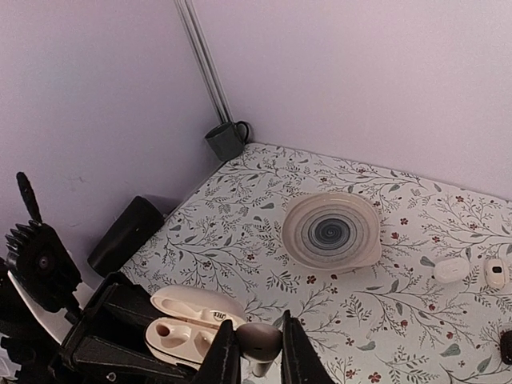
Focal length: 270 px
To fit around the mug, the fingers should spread 12.5cm.
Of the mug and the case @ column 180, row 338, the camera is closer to the case.
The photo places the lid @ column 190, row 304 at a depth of 12.9cm.
